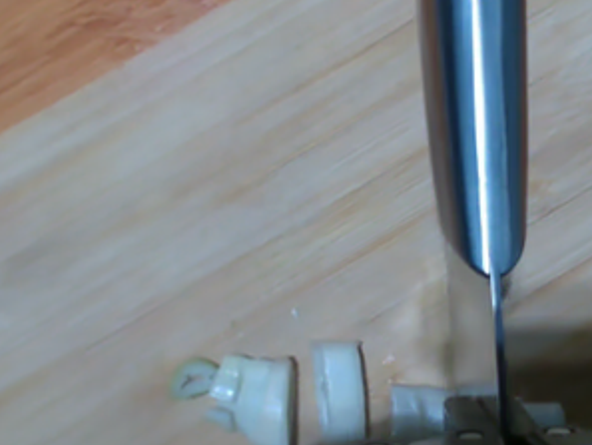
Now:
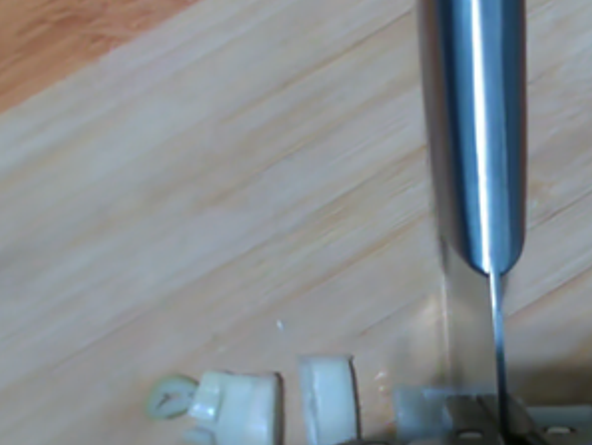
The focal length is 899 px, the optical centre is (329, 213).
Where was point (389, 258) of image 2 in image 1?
[397, 251]
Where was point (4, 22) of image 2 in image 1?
[35, 26]
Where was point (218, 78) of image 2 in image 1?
[236, 81]
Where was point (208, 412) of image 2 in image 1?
[227, 393]
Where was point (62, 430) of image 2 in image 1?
[93, 408]
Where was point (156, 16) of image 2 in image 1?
[177, 20]
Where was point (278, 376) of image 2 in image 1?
[292, 360]
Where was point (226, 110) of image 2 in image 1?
[243, 111]
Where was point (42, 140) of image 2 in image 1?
[72, 139]
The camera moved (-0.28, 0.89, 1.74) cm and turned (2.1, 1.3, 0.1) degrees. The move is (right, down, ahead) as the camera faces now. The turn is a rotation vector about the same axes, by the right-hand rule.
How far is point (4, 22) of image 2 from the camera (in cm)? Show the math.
Same point in image 1: (35, 26)
Lens distortion: small
With the camera's turn undone = (35, 26) rotated by (-2.1, -1.3, -0.1) degrees = (14, 59)
Parallax in y = 59 - 22 = 37 px
Pixels from centre = 59 - 213 = -154 px
Depth = (focal length × move down - pixels from centre × move ahead) / parallax = (899 × 0.89 - (-154) × 1.74) / 37 = (800.11 - (-267.96)) / 37 = 1068.07 / 37 = 28.9 cm
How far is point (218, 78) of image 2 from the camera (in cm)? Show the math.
Same point in image 1: (236, 81)
Lens distortion: small
With the camera's turn undone = (236, 81) rotated by (-2.1, -1.3, -0.1) degrees = (216, 114)
Parallax in y = 114 - 78 = 36 px
Pixels from centre = 114 - 213 = -99 px
Depth = (focal length × move down - pixels from centre × move ahead) / parallax = (899 × 0.89 - (-99) × 1.74) / 36 = (800.11 - (-172.26)) / 36 = 972.37 / 36 = 27.0 cm
